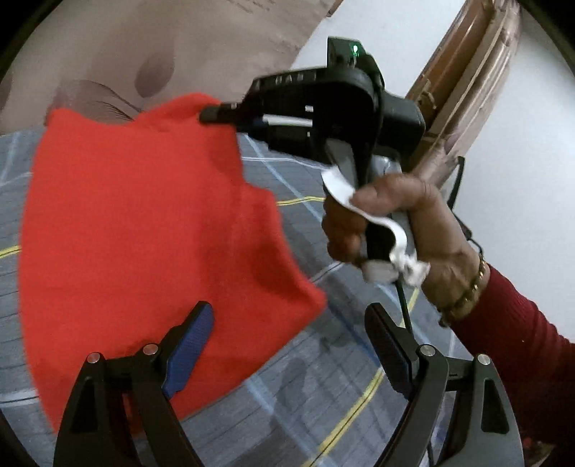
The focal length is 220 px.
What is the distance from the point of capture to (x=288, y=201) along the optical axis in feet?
0.934

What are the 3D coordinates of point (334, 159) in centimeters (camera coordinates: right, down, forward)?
(2.9, -5.3, 13.4)

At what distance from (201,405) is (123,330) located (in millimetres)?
55

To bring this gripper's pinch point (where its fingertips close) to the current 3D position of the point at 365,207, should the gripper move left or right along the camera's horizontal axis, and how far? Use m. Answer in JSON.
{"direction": "right", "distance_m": 0.043}

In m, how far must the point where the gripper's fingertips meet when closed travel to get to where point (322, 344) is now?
0.050

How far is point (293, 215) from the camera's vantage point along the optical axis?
0.866 feet

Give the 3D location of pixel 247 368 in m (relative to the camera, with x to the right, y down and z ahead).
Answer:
(-0.023, 0.070, 0.107)

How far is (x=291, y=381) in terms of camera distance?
4.60 inches

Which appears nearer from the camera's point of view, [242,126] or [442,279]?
[442,279]

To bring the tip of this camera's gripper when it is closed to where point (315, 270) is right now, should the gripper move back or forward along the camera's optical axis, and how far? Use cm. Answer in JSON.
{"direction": "forward", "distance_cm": 7.6}

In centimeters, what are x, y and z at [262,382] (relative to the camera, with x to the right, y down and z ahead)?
(-1.5, 8.1, 11.0)

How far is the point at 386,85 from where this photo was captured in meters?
0.497

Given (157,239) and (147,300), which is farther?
(157,239)

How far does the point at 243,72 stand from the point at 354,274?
1.187 feet

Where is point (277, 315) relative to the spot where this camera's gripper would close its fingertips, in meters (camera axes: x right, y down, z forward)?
(-0.007, 0.013, 0.008)

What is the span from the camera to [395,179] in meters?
0.116

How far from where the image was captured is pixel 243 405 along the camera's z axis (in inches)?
3.67

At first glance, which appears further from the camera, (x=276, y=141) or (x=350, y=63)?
(x=276, y=141)

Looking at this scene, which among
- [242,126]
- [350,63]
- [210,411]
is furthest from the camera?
[242,126]

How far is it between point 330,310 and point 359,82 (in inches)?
6.62

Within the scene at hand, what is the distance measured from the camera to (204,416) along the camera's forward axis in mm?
78

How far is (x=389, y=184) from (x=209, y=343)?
0.444 ft

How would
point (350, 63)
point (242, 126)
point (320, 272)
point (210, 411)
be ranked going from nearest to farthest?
1. point (210, 411)
2. point (350, 63)
3. point (242, 126)
4. point (320, 272)

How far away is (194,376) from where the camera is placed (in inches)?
3.46

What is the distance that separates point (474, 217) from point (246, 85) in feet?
5.184

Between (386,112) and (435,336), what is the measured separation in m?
0.255

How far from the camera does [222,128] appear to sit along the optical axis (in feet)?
0.580
